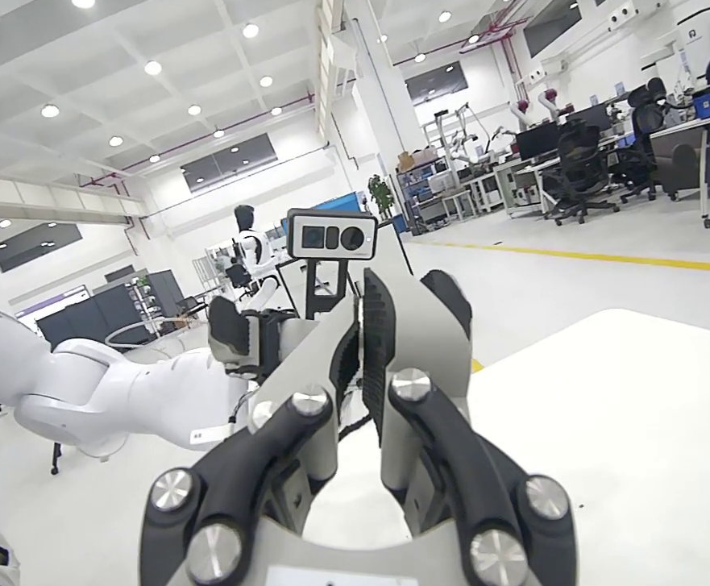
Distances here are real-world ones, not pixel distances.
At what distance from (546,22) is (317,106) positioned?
4182mm

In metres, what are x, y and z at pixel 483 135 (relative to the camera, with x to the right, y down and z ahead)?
(2.215, -2.656, 6.441)

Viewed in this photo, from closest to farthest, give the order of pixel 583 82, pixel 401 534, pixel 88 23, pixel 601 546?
1. pixel 601 546
2. pixel 401 534
3. pixel 88 23
4. pixel 583 82

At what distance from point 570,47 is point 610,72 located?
2.892 feet

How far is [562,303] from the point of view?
257.7cm

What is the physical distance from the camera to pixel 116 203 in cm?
662.3

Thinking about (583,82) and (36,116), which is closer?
(36,116)

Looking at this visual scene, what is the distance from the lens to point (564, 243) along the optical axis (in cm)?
384.0

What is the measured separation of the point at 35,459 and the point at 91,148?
441.8cm

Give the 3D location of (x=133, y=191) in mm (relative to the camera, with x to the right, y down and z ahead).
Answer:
(-3784, -1783, 6452)

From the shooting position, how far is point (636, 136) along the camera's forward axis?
4002mm

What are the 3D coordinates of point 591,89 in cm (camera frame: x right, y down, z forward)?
(390.7, -333.2, 617.9)

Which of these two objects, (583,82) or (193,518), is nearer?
(193,518)

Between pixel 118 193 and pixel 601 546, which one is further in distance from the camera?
pixel 118 193

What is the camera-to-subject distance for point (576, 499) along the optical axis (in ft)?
1.098

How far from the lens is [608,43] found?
581.2 cm

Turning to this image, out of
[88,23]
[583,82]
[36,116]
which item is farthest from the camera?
[583,82]

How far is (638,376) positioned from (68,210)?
7.605 meters

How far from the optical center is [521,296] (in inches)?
118.55

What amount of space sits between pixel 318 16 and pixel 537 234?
13.260 feet

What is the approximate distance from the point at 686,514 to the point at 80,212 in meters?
7.743

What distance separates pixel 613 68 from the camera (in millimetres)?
5826

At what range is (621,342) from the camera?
51.9cm
